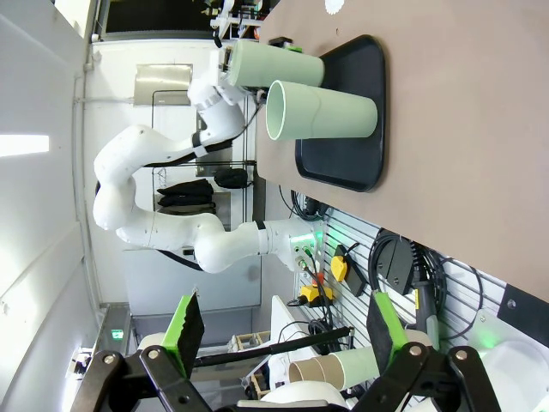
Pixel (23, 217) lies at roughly 2.1 m from the camera.
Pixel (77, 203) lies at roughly 3.6 m from the camera.
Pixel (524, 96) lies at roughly 0.2 m from the camera.
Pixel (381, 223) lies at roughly 0.5 m from the camera.
